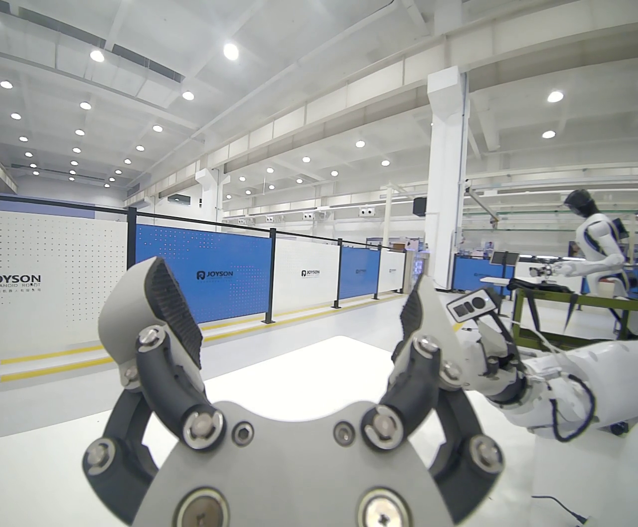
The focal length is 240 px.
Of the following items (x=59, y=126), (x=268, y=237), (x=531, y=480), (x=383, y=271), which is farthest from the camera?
(x=59, y=126)

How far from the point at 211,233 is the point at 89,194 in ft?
45.911

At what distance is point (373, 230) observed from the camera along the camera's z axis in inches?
333.07

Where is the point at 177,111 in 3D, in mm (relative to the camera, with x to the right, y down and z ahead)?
(-5116, -6374, 9507)

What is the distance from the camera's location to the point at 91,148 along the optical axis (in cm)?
1091.9

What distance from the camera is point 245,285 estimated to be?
8.873ft

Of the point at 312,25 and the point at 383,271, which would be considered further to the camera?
the point at 312,25

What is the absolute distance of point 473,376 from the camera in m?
0.293

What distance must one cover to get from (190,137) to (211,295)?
1098.7 cm

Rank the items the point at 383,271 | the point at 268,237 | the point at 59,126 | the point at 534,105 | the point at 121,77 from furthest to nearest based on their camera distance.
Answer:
the point at 59,126 > the point at 121,77 > the point at 534,105 > the point at 383,271 > the point at 268,237

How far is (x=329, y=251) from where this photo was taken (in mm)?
3761

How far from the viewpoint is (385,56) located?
22.582 feet

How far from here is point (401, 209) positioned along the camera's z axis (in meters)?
8.094

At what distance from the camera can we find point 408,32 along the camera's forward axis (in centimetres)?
610.3

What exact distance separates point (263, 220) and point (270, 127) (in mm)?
3731

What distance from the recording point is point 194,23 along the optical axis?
20.090 feet

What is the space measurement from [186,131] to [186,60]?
3.426 meters

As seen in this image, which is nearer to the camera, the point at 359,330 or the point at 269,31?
the point at 359,330

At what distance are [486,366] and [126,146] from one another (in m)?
15.130

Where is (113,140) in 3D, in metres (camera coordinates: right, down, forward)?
(-8.774, -5.851, 10.556)

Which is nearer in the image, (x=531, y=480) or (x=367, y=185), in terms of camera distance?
(x=531, y=480)

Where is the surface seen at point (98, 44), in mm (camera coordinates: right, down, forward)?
(-6183, -6733, 6384)

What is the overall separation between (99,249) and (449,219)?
7.132 m
